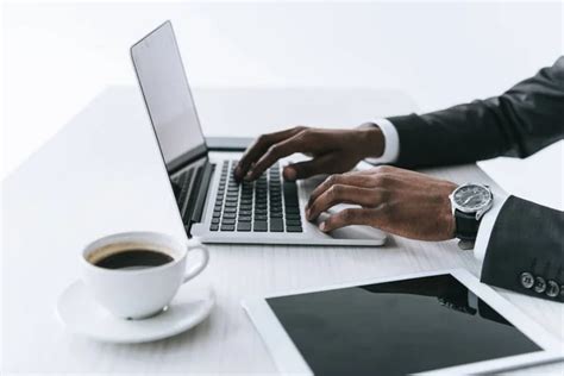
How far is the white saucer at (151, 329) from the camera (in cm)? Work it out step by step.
Opposite edges: (56, 311), (211, 311)
Actual span ≈ 16.9 cm
Span in the image = 211 − 56 = 155 px
Focal length ≈ 790 px
Depth = focal length × actual span / span in the image = 790 × 16.9 / 155 = 86.1 cm
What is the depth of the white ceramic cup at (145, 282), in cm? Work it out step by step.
Opposite edges: (82, 258), (209, 258)
Actual span ≈ 13.5 cm
Span in the image = 209 − 82 = 127 px
Depth = focal length × actual span / span in the image = 790 × 13.5 / 127 = 84.0 cm
